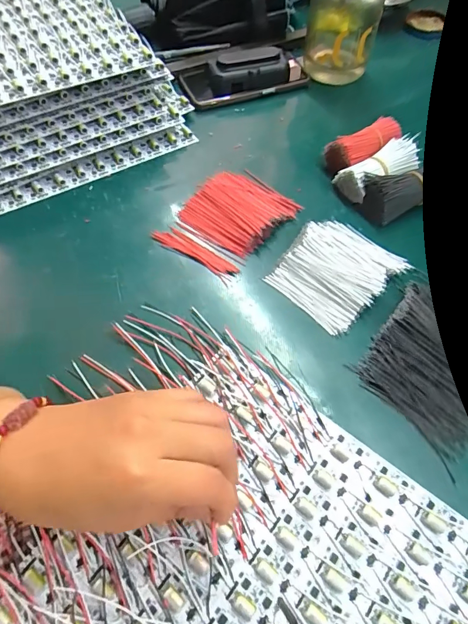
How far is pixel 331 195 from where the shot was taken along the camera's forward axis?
0.436 m

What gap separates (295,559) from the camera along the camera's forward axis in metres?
0.251

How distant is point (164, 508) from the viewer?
8.13 inches

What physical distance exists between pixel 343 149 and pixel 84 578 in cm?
43.4

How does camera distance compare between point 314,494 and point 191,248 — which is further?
point 191,248

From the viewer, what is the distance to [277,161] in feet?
1.560

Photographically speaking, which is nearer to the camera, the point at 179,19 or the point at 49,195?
the point at 49,195

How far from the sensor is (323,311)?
0.351 metres

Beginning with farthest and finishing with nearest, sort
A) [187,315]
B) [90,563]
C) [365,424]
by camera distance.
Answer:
[187,315] > [365,424] > [90,563]

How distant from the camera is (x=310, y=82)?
1.786ft

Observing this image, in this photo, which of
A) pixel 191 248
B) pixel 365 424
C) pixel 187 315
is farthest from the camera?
pixel 191 248

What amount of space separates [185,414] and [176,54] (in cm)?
53.7

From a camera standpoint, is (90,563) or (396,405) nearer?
(90,563)

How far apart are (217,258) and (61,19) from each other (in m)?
0.357

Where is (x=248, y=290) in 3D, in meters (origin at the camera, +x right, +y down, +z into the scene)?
(0.014, -0.020, 0.366)

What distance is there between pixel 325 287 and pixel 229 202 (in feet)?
0.432

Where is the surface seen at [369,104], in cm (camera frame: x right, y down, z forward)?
(17.8, -27.2, 52.4)

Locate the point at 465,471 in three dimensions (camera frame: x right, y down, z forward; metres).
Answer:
(0.163, 0.112, 0.282)

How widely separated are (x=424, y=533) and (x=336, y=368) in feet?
0.409

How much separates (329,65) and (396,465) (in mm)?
516

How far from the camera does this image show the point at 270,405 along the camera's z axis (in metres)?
0.303

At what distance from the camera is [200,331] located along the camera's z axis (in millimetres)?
339

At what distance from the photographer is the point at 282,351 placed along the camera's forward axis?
332mm
